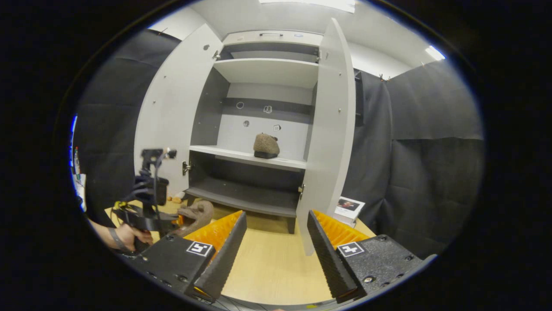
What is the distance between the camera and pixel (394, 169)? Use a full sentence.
In camera coordinates, pixel (394, 169) has a depth of 80.7 centimetres.
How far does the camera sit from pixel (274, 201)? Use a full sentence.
Pixel (274, 201) sits 51.4 centimetres from the camera.
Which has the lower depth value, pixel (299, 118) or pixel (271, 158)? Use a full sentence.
For pixel (299, 118) versus pixel (271, 158), closer to the camera is pixel (271, 158).
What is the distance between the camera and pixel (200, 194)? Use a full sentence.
Looking through the camera, pixel (200, 194) is about 45.0 centimetres away.
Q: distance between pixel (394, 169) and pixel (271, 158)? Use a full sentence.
Pixel (394, 169) and pixel (271, 158) are 103.2 centimetres apart.
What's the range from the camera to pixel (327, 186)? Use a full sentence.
From the viewpoint of this photo, pixel (327, 186) is 24.1 centimetres away.
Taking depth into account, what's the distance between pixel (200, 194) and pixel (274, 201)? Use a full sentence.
Going straight from pixel (200, 194) to pixel (274, 201) covers 28.8 centimetres.
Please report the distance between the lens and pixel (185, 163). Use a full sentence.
From the lens, pixel (185, 163) is about 46.2 centimetres away.
